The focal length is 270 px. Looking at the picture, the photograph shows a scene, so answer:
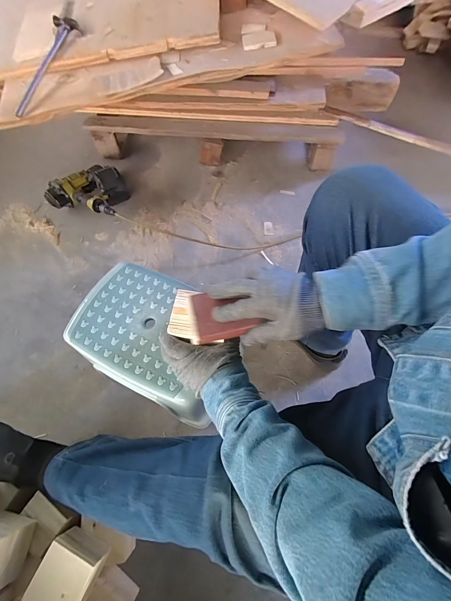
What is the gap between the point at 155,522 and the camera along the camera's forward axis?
407 millimetres

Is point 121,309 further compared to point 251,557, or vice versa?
point 121,309

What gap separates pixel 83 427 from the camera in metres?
0.715

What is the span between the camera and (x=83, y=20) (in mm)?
831

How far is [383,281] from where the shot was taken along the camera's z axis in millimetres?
326

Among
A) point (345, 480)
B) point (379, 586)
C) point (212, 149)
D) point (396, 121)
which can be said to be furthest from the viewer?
point (396, 121)

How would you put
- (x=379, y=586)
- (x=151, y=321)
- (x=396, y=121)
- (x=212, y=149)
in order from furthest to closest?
(x=396, y=121)
(x=212, y=149)
(x=151, y=321)
(x=379, y=586)

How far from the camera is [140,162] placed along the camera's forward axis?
1.117m

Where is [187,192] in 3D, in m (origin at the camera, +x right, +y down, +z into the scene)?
(-0.155, -0.439, 1.092)

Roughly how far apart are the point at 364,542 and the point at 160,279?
0.499 metres

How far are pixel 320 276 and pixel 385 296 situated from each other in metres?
0.081

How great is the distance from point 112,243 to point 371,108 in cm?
108.0

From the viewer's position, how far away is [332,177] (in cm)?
45.3

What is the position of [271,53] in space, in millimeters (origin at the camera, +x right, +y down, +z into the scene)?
(126, -687, 757)

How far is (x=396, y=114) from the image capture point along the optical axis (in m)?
1.259

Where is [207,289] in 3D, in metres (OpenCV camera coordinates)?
(-0.063, -0.036, 0.894)

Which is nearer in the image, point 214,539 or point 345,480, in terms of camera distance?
point 345,480

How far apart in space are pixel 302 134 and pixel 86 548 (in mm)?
1331

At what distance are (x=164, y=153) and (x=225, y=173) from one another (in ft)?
0.961

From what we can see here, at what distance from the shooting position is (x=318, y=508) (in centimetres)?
24.0

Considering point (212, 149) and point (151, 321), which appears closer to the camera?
point (151, 321)

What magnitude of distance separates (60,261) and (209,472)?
0.891 metres

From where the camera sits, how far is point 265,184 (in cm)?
109.2
